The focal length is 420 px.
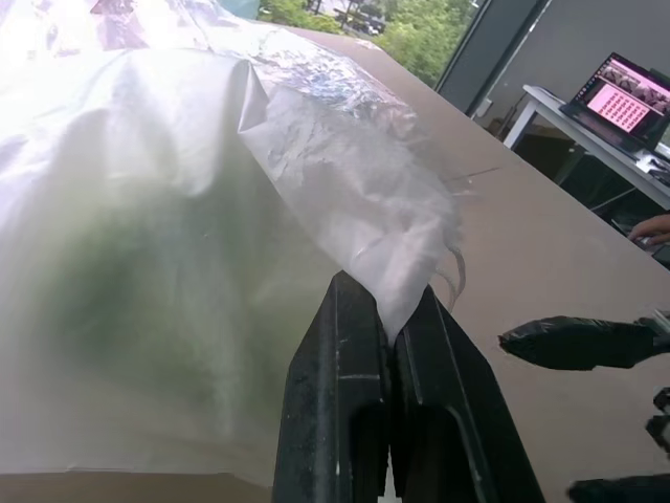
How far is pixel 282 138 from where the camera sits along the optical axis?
92mm

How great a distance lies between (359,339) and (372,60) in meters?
0.685

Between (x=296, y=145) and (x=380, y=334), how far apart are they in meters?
0.047

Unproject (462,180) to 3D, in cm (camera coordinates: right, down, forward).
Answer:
(14.1, -8.0, 45.9)

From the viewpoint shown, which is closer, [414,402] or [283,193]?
[414,402]

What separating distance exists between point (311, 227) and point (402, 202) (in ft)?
0.062

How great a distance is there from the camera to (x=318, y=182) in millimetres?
87

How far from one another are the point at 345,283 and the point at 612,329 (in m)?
0.148

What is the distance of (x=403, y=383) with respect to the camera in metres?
0.063

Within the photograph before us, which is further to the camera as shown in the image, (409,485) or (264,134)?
(264,134)

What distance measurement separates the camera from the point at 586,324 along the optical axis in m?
0.168

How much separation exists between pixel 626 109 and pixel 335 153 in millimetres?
1747

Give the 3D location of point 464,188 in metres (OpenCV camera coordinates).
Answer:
(0.140, -0.070, 0.446)

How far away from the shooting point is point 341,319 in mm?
68

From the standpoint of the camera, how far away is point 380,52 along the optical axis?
72.0 centimetres

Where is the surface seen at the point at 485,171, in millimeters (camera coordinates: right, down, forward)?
(189, -103, 519)

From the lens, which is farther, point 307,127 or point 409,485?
point 307,127

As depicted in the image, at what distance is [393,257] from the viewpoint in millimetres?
75

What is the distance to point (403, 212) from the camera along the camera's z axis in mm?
80

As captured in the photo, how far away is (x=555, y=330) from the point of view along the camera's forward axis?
0.163 meters

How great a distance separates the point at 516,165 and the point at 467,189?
0.194 m
